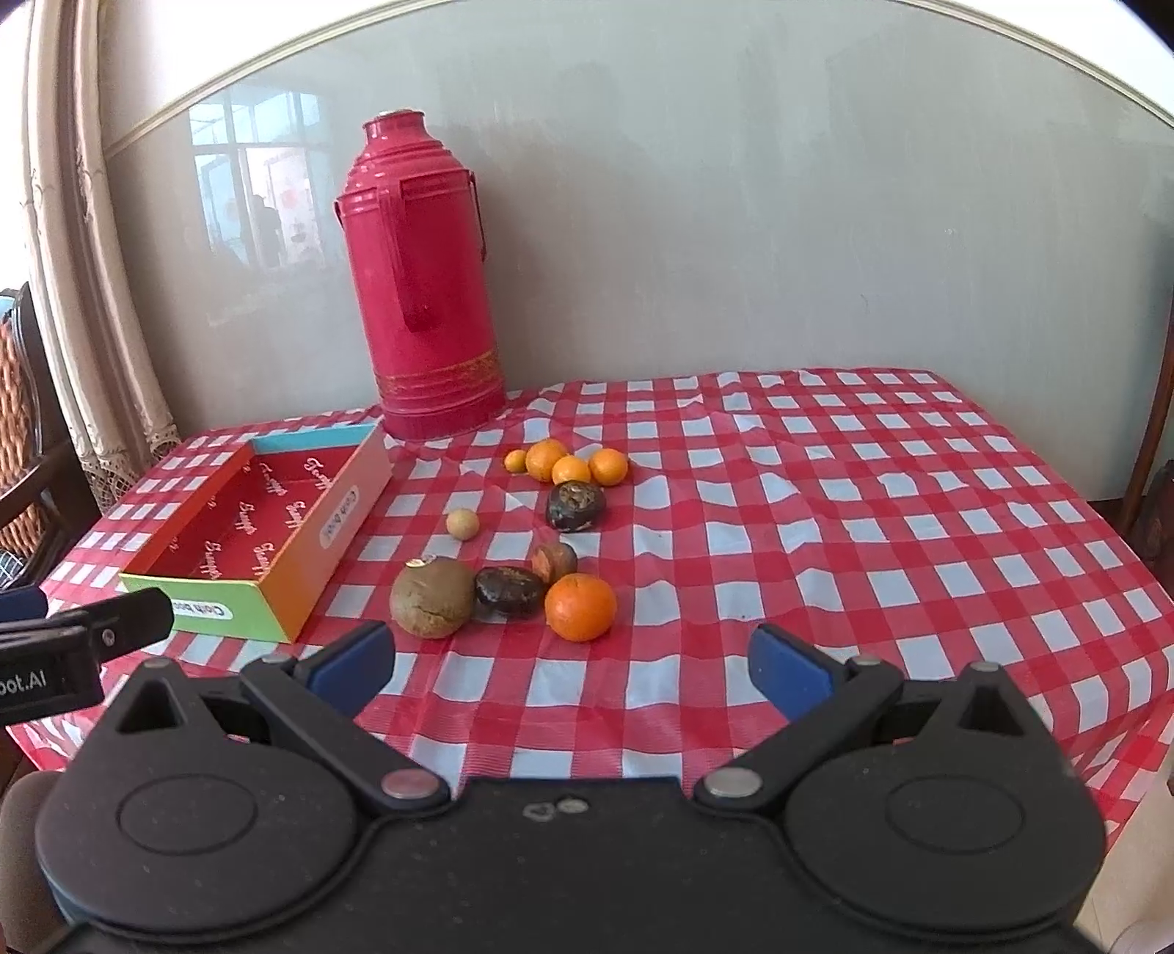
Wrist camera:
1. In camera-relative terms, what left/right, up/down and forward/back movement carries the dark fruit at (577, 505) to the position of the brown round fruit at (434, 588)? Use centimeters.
left 8.6 cm, down 4.9 cm, back 8.5 cm
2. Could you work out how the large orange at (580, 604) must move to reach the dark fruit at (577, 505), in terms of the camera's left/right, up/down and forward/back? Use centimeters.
left 0.2 cm, up 5.5 cm, forward 9.8 cm
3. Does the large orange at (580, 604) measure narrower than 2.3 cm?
nope
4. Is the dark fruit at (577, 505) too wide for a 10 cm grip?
nope
